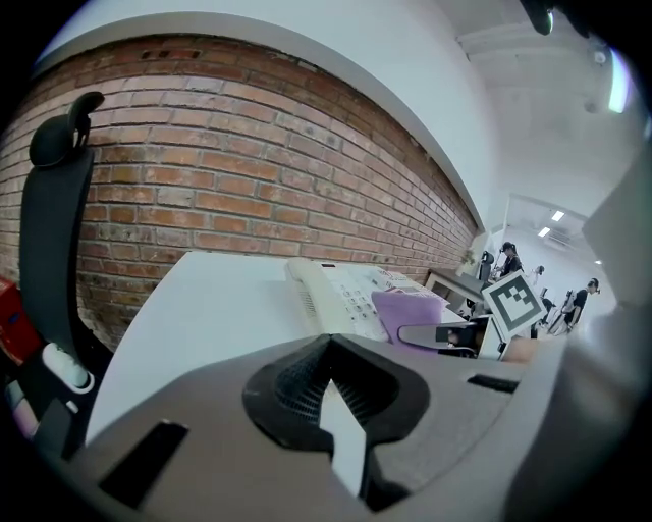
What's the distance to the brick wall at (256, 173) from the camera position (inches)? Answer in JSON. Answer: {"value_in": 15.9}
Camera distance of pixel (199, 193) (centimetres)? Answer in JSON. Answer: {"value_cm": 34.5}
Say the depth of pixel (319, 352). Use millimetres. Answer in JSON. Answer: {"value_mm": 91}
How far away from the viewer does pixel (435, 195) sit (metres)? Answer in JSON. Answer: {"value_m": 0.882}
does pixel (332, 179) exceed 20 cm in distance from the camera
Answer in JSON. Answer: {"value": true}
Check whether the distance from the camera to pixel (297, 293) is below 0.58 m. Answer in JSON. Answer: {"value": true}
